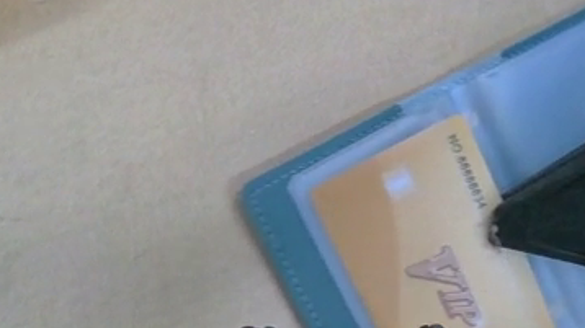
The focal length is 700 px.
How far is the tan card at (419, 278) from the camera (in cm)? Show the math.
True size ~ 4.4 cm
Edges: (365, 306), (489, 244)
Size in pixels = sqrt((489 - 365)**2 + (306 - 244)**2) = 139 px
Depth = focal length * true size / size in pixels = 700 * 4.4 / 139 = 22.2 cm
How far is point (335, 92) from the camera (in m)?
0.215
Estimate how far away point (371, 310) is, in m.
0.211
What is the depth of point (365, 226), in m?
0.209
